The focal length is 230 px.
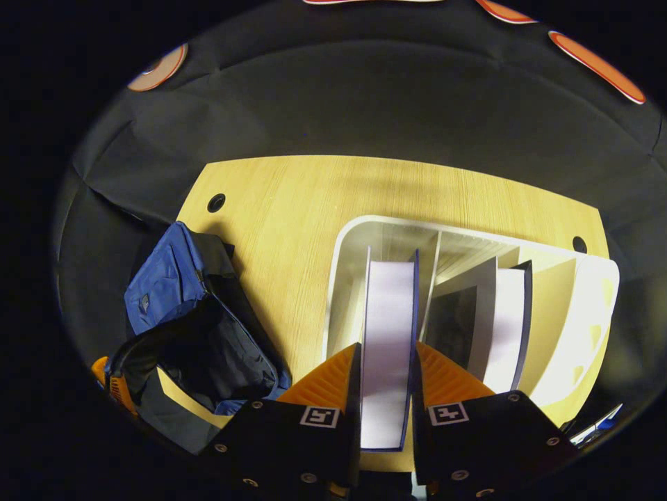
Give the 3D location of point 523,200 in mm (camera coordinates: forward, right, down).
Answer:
(328, 381, -126)

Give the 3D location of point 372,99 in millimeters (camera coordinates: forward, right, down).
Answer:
(231, 38, -227)

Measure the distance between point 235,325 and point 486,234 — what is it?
1.198 feet

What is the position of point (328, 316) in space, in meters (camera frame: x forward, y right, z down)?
(0.185, -0.005, 0.064)

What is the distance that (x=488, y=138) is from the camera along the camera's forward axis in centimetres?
23.6

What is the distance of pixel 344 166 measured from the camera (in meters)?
0.424

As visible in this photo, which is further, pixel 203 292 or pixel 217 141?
pixel 217 141

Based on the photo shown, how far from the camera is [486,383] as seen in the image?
89mm

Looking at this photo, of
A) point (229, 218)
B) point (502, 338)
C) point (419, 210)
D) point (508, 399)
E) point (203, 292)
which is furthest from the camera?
point (229, 218)

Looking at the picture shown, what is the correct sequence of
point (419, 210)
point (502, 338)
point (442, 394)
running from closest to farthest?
point (442, 394), point (502, 338), point (419, 210)

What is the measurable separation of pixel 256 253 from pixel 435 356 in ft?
1.221

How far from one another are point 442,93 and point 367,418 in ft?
1.189

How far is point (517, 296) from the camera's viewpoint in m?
0.101

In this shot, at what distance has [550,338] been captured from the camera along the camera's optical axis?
5.41 inches

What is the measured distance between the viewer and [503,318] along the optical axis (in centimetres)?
10.0

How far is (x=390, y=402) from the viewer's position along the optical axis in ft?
0.351

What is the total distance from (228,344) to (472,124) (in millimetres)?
535

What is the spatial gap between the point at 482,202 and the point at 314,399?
1.421ft

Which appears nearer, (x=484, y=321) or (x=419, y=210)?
(x=484, y=321)

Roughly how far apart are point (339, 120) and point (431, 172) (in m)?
0.210

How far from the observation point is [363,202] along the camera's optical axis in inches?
15.47

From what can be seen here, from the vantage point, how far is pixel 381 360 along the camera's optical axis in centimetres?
12.0

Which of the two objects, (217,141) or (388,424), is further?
(217,141)
